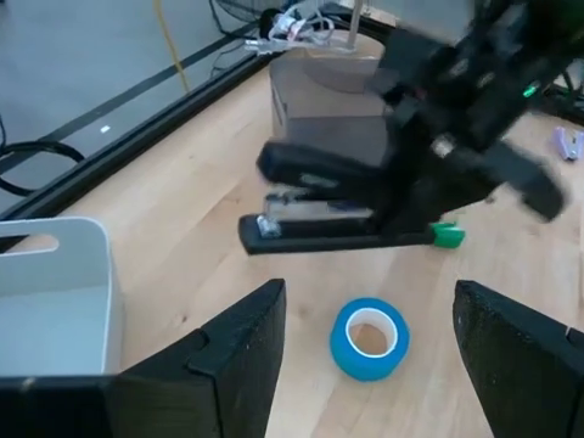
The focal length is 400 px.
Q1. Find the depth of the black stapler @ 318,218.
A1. 27.7 centimetres

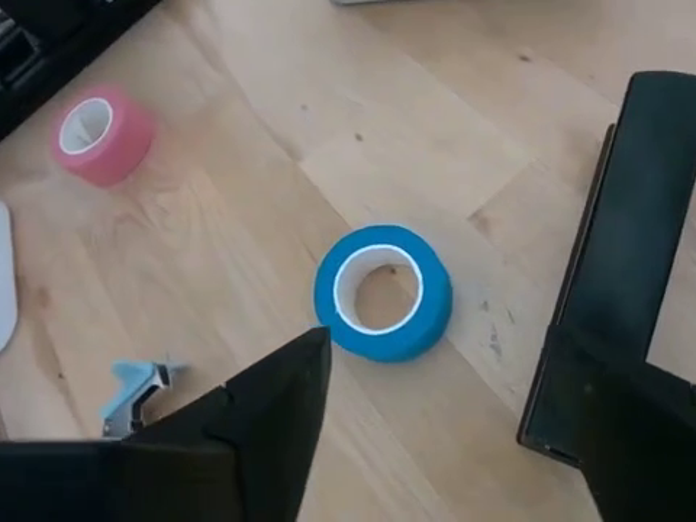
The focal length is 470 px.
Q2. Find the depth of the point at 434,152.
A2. 25.2 centimetres

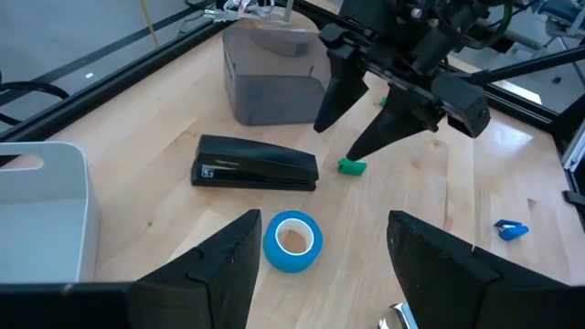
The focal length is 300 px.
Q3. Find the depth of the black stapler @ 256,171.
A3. 34.9 centimetres

